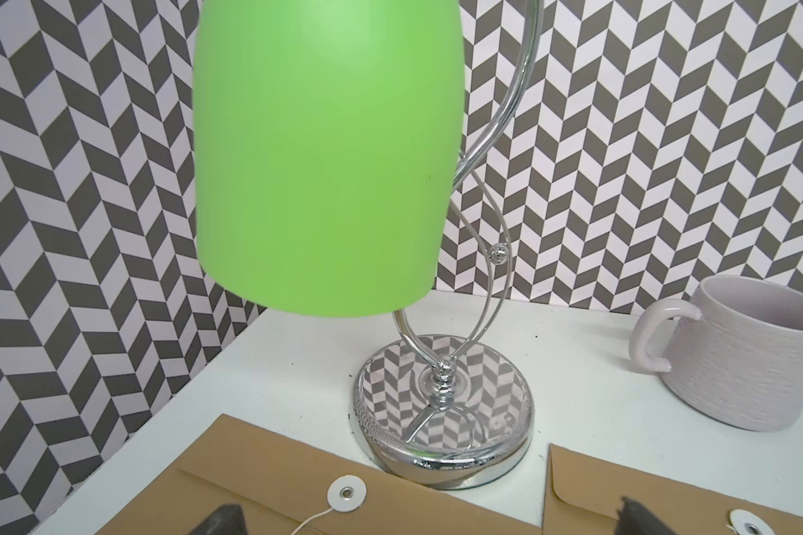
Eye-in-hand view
<question>Distance from the jaw tips to the shiny chrome stand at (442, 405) along the approach axis? Give it in meters. A rough figure will do.</question>
<answer>0.17m.</answer>
<question>Left or right: which way must the jaws travel to line up with the cup?</question>
<answer>Right.</answer>
<question>Question for the scene: gripper goes 0.34m ahead in its facing direction — is the cup still beyond it? Reply YES or NO.</question>
<answer>NO.</answer>
<question>Align with the shiny chrome stand: left or right?</question>
<answer>Right.</answer>
